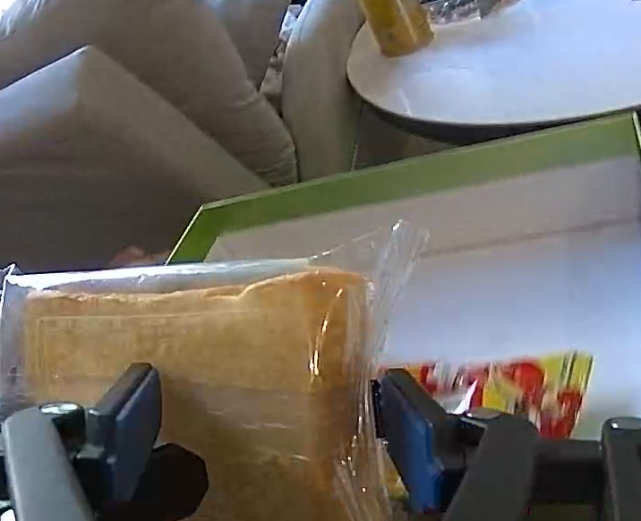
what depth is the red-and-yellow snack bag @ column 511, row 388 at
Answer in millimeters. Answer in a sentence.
The camera sees the red-and-yellow snack bag @ column 511, row 388 at a depth of 256 mm.
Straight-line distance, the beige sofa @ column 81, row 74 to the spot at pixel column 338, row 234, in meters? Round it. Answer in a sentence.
The spot at pixel column 338, row 234 lies at a distance from the beige sofa @ column 81, row 74 of about 0.27 m.
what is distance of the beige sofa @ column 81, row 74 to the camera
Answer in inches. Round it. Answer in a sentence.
Seen from the camera, the beige sofa @ column 81, row 74 lies at a depth of 20 in.
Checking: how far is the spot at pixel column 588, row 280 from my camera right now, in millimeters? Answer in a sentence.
Along the camera's viewing axis, the spot at pixel column 588, row 280 is 329 mm out.
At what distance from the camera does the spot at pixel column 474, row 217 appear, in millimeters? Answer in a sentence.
In this image, the depth of the spot at pixel column 474, row 217 is roughly 371 mm.
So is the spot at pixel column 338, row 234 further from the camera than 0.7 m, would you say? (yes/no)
no
